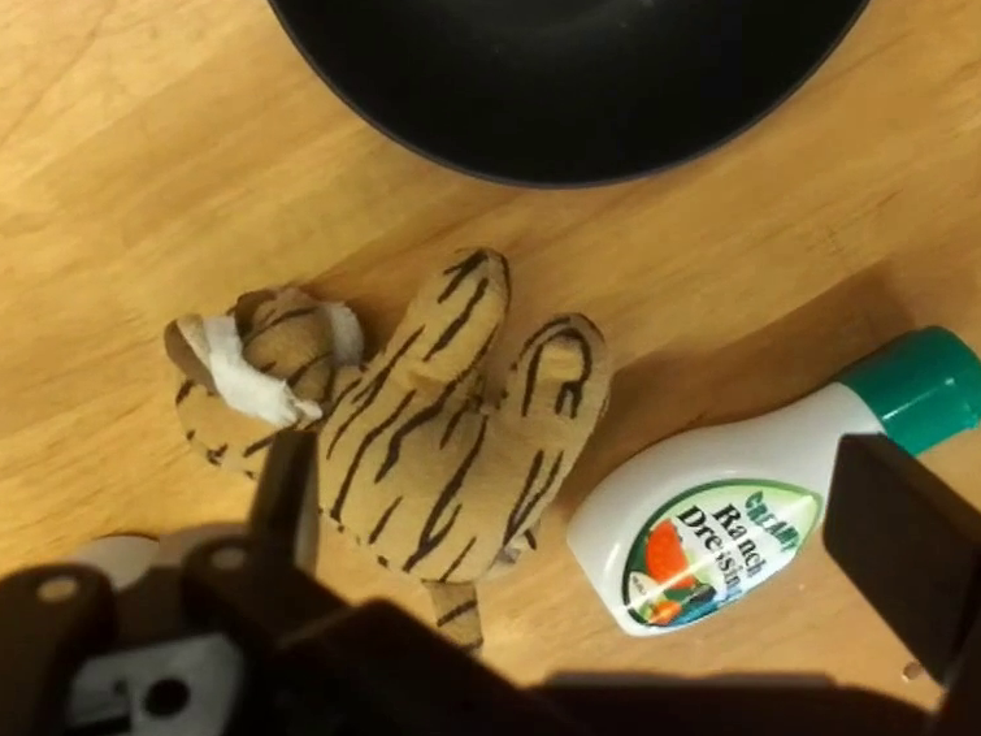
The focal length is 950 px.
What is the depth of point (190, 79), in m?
0.30
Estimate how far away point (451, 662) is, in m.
0.09
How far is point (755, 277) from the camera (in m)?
0.33
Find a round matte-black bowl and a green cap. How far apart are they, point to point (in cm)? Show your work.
Round matte-black bowl: at (559, 34), depth ~ 29.7 cm
Green cap: at (923, 381), depth ~ 31.1 cm
Difference across the image ~ 16.3 cm
Depth difference = 31.1 - 29.7 = 1.4 cm
Distance = sqrt(difference across the image**2 + depth difference**2) = sqrt(16.3**2 + 1.4**2) = 16.4 cm
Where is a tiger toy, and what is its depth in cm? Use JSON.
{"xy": [448, 457], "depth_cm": 26.8}
